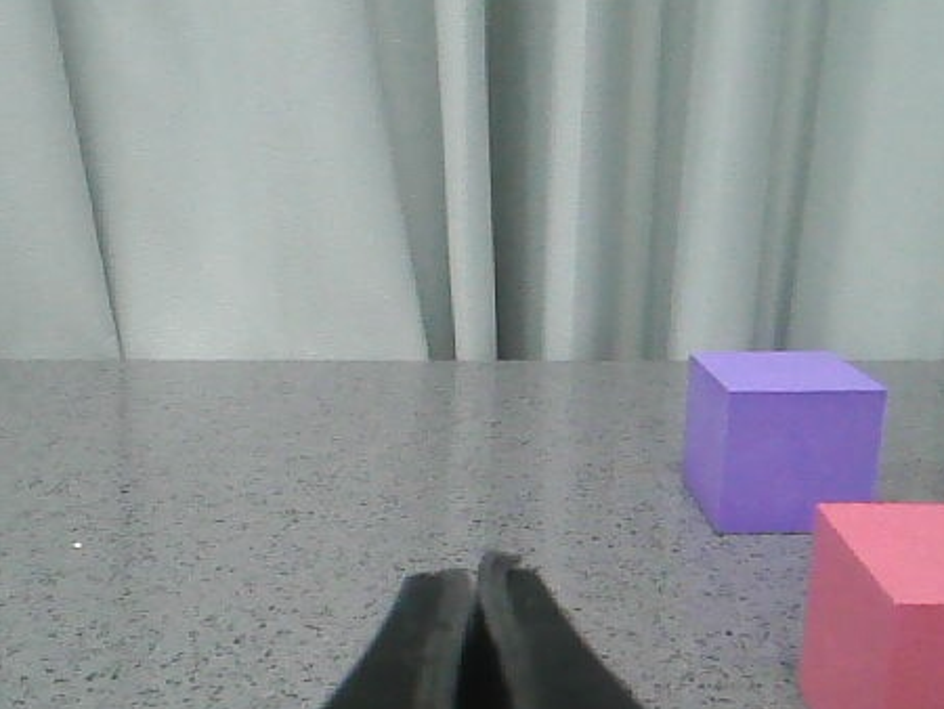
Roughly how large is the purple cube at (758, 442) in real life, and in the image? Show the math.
Actual span ≈ 8.0 cm
Opposite edges: (687, 442), (880, 442)
Span in the image = 880 - 687 = 193 px
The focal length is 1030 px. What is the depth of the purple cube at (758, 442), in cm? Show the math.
Depth = focal length · actual span / span in the image = 1030 · 8.0 / 193 = 42.7 cm
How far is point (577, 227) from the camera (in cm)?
66.1
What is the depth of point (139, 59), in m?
0.62
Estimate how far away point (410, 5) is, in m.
0.63
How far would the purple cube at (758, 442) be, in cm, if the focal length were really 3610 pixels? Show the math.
Depth = focal length · actual span / span in the image = 3610 · 8.0 / 193 = 149.6 cm
